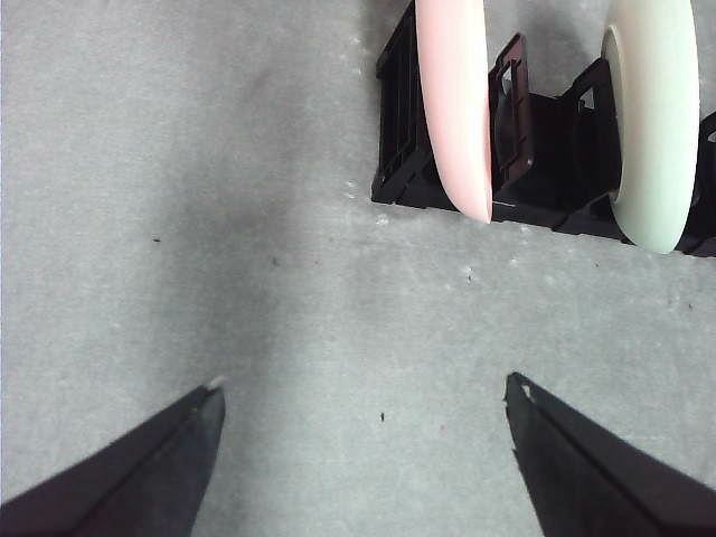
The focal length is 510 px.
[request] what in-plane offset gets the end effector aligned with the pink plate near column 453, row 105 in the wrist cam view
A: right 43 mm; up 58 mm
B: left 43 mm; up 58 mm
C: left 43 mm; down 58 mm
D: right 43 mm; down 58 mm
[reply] A
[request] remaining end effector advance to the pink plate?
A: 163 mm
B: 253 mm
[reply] A
